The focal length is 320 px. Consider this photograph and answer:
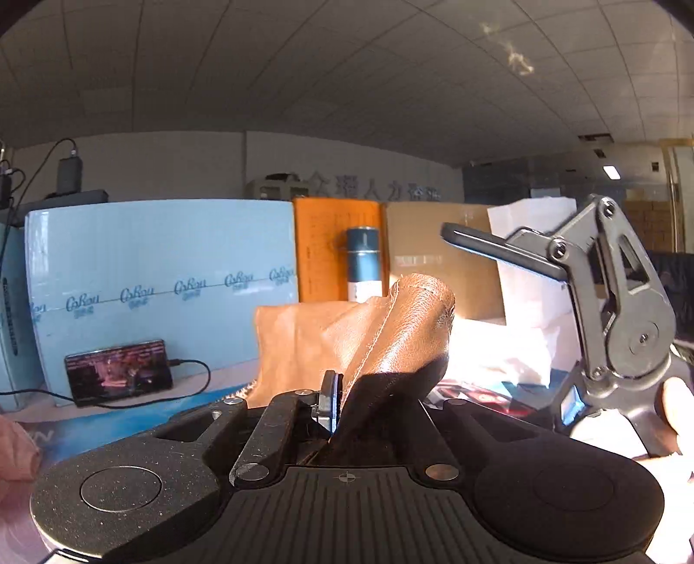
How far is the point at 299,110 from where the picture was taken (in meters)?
3.352

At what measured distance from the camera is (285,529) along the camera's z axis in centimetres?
4.5

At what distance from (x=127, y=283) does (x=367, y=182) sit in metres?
4.853

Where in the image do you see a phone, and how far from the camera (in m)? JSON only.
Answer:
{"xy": [117, 373], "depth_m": 0.357}

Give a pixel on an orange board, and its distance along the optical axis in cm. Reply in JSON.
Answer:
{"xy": [321, 252], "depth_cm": 62.5}

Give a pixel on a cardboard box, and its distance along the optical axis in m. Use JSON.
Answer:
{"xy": [434, 260], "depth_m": 0.695}

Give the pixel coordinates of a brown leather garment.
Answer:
[391, 330]

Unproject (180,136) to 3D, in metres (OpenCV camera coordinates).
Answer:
(-2.116, -2.047, 3.327)

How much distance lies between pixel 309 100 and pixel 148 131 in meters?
2.053

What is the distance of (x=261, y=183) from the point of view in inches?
151.47

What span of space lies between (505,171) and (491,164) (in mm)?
311

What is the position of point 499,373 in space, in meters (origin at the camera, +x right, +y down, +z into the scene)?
(0.200, 0.098, 0.387)

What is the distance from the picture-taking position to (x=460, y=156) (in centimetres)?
515.9

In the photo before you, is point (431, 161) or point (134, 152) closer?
point (134, 152)

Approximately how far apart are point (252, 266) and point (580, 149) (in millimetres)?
5712

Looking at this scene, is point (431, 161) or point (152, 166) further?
point (431, 161)

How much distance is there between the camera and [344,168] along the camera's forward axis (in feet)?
15.090

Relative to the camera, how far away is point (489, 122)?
3548mm

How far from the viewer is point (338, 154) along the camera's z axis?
14.835 ft

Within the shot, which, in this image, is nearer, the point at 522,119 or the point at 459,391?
the point at 459,391

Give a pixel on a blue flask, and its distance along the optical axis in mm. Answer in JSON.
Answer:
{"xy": [365, 265], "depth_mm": 600}

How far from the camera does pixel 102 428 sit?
0.899 feet
